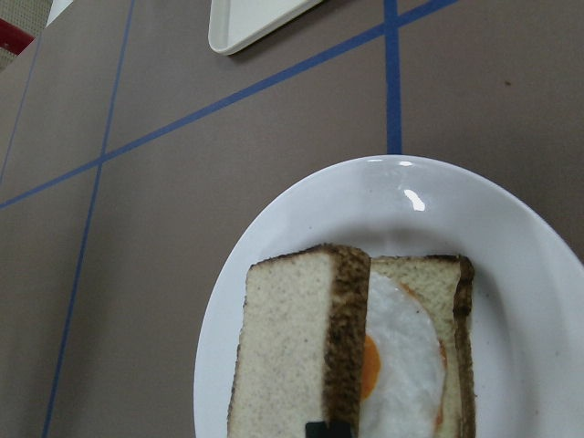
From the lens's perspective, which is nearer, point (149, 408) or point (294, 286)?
point (294, 286)

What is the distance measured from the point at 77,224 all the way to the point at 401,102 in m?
0.44

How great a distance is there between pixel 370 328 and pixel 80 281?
403 millimetres

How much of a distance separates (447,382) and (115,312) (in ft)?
1.13

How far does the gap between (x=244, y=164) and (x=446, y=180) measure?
0.639 feet

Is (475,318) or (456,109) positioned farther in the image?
(456,109)

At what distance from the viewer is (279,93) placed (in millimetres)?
351

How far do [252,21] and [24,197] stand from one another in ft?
1.71

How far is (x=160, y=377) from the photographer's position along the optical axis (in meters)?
0.35

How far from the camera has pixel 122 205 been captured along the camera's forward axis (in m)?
0.47

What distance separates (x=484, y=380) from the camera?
190 mm

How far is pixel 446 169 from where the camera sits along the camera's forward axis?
0.657 ft

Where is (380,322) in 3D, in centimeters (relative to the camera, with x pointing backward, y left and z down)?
(-20.1, -4.2, 5.0)

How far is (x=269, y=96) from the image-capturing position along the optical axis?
0.36 m

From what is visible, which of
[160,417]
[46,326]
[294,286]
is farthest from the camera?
[46,326]

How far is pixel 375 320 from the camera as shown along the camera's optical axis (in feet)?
0.66

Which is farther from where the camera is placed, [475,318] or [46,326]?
[46,326]

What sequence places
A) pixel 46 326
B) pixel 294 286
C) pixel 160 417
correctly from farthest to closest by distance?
pixel 46 326, pixel 160 417, pixel 294 286

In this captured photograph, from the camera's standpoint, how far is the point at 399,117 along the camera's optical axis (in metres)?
0.27

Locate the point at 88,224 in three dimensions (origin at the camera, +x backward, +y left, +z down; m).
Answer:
(-0.513, 0.248, 0.009)

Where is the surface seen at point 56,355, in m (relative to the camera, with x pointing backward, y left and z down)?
(-0.478, 0.269, 0.156)

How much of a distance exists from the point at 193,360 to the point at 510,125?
0.900 ft

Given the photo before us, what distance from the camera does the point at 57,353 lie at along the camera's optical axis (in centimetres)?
47.6
